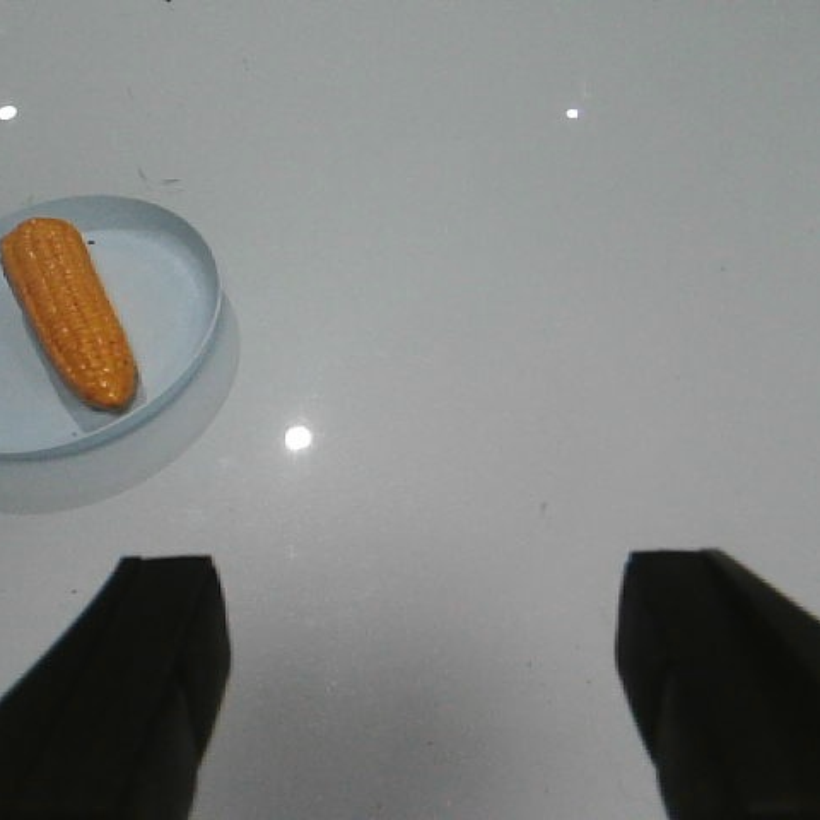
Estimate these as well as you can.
### If you cut the picture in two and binned the half with the corn, which half, right or left, did you bin?
A) right B) left
B) left

### Taking min over x of the image's centre point and the corn, which would be picked, the centre or the object?
A) the centre B) the object
B) the object

### If the image is split into two equal columns numbered 0 and 1 from the left, which holds the plate near (176, 275), column 1 or column 0?
A) column 0 B) column 1
A) column 0

